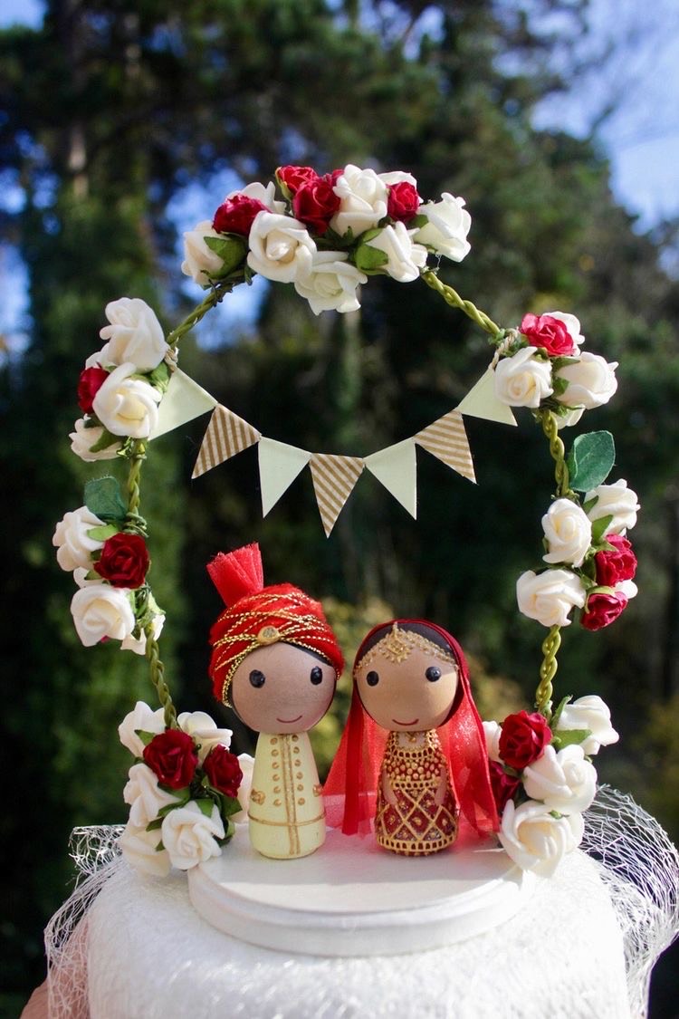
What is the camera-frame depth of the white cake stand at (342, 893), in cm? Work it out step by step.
Opposite edges: (187, 879), (538, 888)
True size parallel to the image plane ≈ 10.9 cm
Size in pixels = sqrt((538 - 187)^2 + (888 - 879)^2) = 351 px
Focal length ≈ 1130 px
Depth = focal length * true size / size in pixels = 1130 * 10.9 / 351 = 35.1 cm
